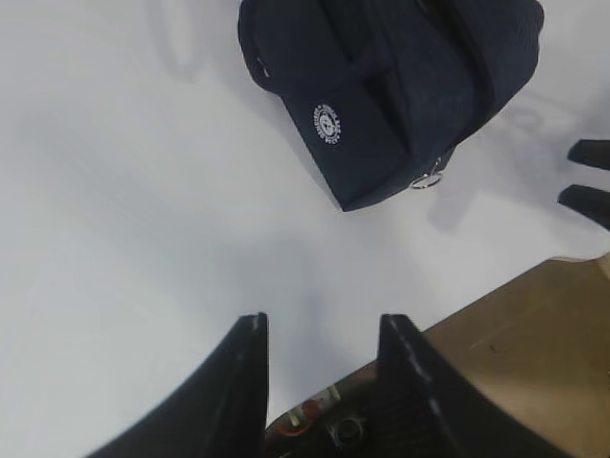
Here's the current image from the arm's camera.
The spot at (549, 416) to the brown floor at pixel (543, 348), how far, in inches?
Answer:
I get 6.3 in.
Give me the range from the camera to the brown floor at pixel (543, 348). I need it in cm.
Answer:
Roughly 129.5 cm.
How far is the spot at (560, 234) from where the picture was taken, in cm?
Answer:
It's roughly 52.7 cm from the lens.
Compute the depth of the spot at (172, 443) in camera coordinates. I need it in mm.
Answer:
Maybe 70 mm.
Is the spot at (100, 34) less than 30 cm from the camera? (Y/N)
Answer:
N
